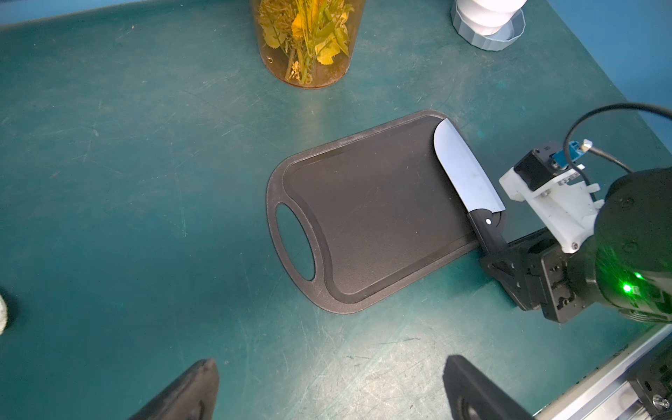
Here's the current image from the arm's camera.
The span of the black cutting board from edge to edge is 25.3 cm.
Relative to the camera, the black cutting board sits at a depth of 31.0 cm.
